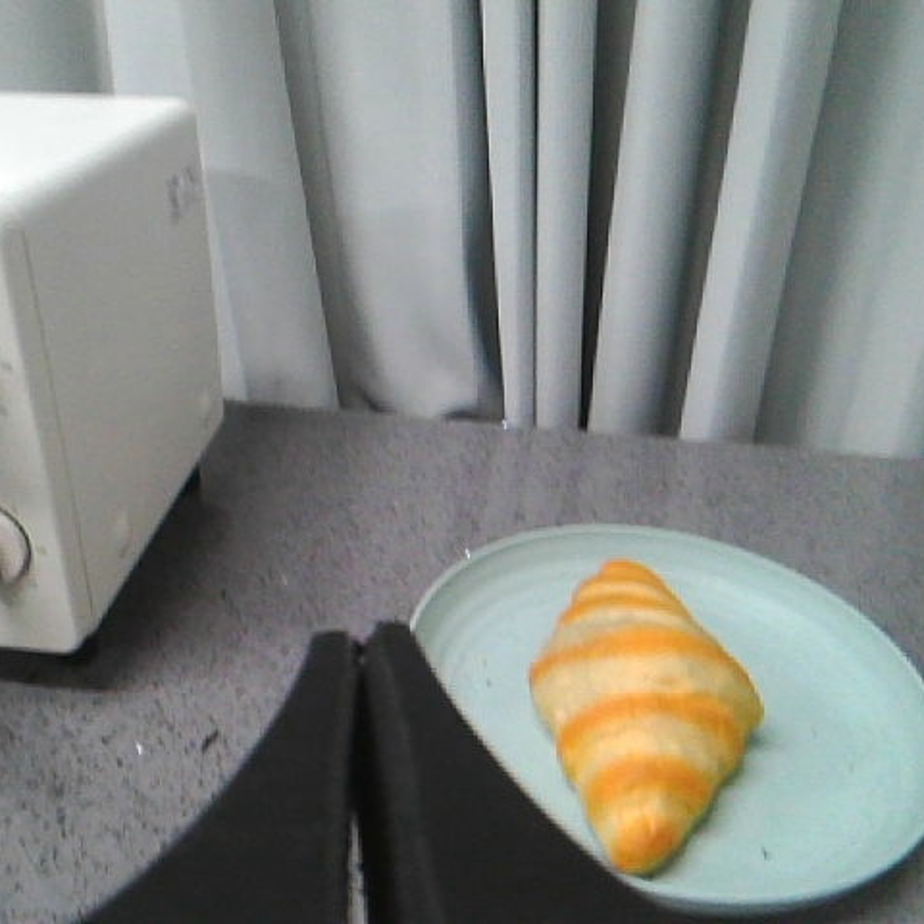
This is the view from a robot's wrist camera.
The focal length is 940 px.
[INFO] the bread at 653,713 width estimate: 8.1 centimeters
